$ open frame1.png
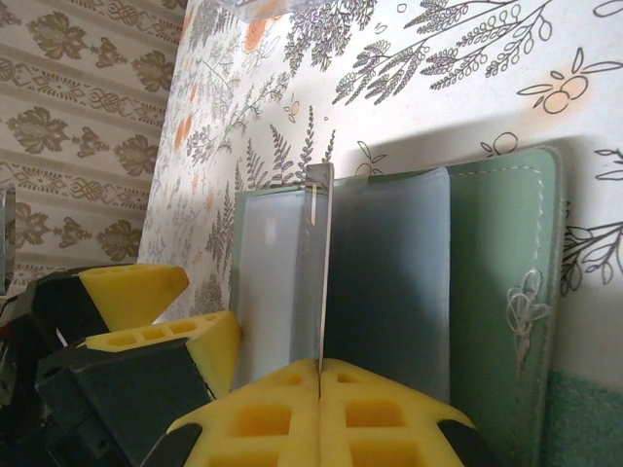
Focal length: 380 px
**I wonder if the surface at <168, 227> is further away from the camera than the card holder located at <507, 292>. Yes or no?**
yes

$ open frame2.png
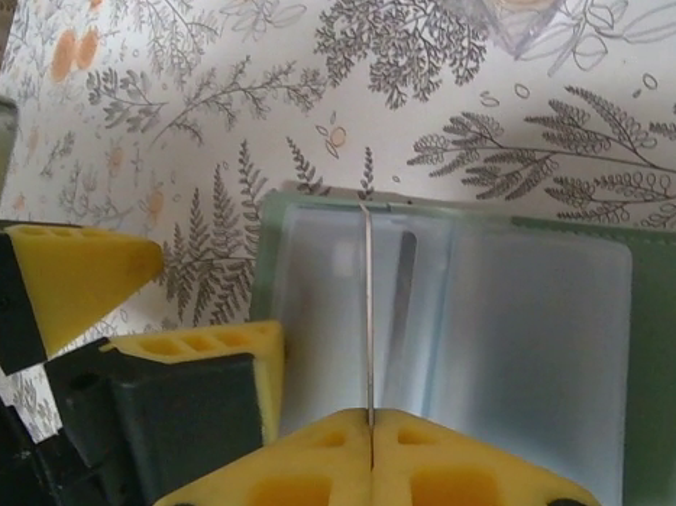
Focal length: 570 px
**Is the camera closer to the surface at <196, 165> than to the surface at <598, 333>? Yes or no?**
no

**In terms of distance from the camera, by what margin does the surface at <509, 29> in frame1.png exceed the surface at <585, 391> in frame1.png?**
25 mm

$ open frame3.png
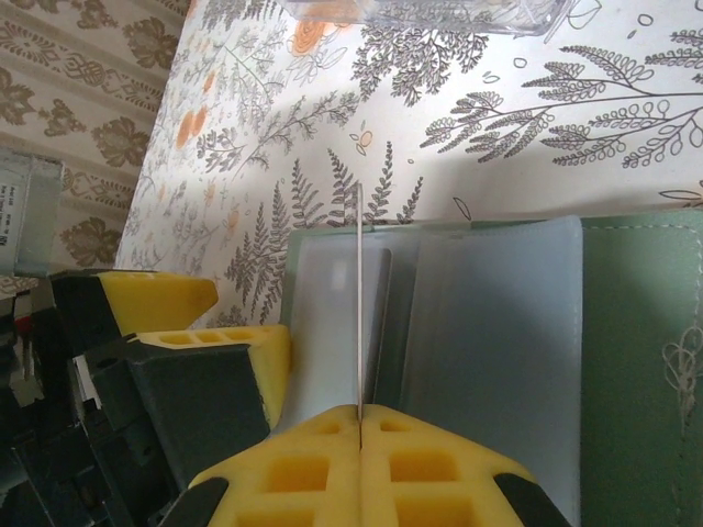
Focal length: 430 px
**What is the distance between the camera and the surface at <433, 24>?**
172 mm

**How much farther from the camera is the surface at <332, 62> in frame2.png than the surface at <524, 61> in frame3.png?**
80 mm

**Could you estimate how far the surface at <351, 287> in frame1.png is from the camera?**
114 mm

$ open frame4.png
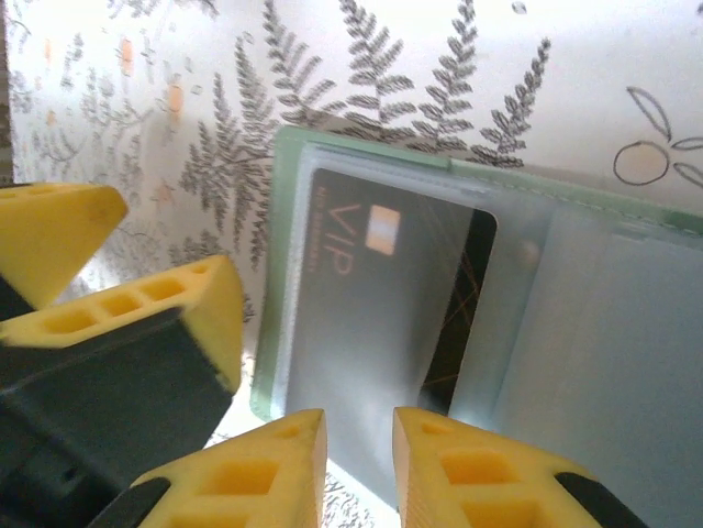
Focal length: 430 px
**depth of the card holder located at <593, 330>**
82 mm

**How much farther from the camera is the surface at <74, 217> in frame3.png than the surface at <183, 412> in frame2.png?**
415 mm

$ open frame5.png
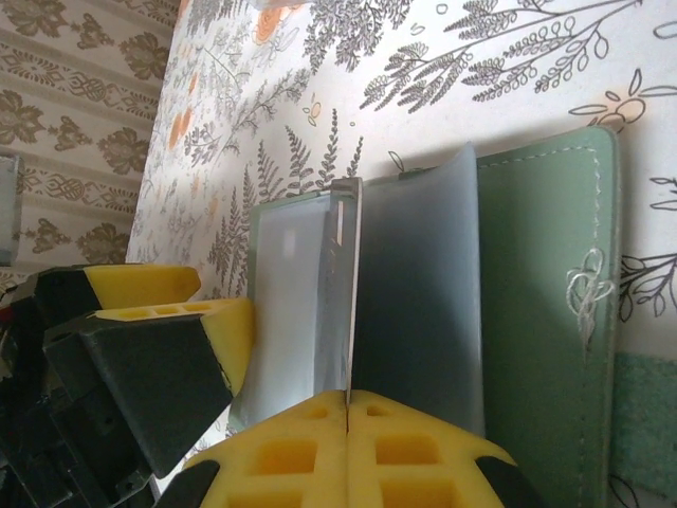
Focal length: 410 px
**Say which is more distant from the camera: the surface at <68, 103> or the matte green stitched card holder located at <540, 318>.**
the surface at <68, 103>

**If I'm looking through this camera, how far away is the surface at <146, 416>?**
138 mm

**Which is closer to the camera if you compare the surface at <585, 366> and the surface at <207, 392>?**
the surface at <585, 366>

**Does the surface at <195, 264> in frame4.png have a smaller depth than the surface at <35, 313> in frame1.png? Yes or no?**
yes

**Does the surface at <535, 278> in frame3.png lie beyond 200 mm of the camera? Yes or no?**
no

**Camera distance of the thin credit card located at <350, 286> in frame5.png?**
97 mm

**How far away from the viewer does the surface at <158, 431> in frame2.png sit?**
142 mm

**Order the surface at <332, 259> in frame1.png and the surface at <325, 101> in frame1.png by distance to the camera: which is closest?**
the surface at <332, 259> in frame1.png

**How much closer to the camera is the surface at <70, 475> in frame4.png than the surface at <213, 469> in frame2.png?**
60 mm

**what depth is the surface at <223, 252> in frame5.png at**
250 mm

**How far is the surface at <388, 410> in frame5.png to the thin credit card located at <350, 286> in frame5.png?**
29 mm

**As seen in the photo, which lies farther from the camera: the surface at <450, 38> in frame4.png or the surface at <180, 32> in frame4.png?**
the surface at <180, 32> in frame4.png

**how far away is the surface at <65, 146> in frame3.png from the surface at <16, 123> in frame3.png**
52 mm

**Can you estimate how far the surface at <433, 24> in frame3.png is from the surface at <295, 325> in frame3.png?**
135 mm

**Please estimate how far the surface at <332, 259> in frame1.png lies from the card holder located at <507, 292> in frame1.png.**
59 mm

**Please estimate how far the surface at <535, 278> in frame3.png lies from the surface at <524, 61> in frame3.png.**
73 mm

